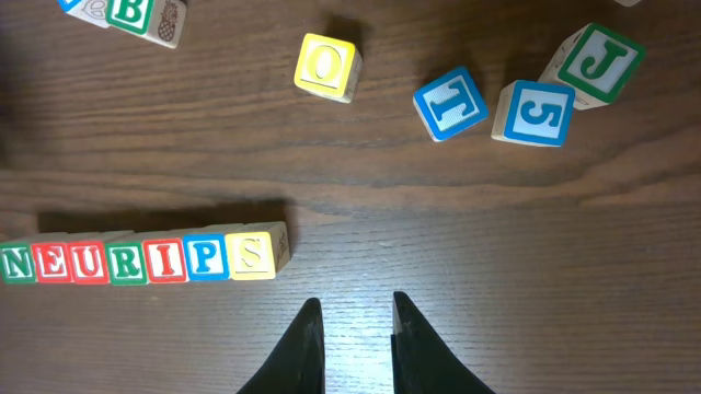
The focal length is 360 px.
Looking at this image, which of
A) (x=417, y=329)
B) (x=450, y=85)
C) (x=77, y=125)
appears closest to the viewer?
(x=417, y=329)

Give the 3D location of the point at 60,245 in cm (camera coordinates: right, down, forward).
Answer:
(-19.9, 3.5, 24.5)

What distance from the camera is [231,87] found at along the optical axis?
24.0cm

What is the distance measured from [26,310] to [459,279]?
35.3cm

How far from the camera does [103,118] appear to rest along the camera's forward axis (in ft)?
0.855

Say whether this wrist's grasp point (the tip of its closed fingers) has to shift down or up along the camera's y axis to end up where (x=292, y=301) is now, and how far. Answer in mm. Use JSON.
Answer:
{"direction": "down", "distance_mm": 41}

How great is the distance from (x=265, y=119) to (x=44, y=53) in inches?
7.10

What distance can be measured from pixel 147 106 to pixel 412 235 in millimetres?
207

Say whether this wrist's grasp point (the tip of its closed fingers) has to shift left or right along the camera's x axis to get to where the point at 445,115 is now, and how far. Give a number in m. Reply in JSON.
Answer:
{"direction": "right", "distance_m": 0.053}

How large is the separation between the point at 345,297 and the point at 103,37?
253 millimetres

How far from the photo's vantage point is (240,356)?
26.7 centimetres

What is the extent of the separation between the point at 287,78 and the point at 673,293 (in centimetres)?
27.0

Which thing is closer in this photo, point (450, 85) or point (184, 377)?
point (450, 85)

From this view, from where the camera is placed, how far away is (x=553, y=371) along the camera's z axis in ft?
0.747

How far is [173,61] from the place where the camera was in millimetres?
245

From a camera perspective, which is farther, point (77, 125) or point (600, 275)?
point (77, 125)

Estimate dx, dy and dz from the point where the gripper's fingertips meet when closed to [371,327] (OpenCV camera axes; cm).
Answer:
(1.8, 5.7, 15.1)

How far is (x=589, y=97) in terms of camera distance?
0.179m

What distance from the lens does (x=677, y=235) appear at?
0.205m

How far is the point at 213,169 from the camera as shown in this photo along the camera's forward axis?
9.87 inches

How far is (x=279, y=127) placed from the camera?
23.8 cm

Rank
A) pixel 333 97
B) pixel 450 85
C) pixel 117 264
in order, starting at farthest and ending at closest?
pixel 117 264 → pixel 333 97 → pixel 450 85

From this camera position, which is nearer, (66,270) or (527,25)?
(527,25)

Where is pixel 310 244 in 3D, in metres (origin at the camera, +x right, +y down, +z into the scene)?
(-0.025, 0.034, 0.245)

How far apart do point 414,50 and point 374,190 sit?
0.296ft

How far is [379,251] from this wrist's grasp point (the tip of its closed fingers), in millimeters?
145

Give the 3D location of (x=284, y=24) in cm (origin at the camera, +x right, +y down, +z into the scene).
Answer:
(-4.0, -11.0, 22.9)
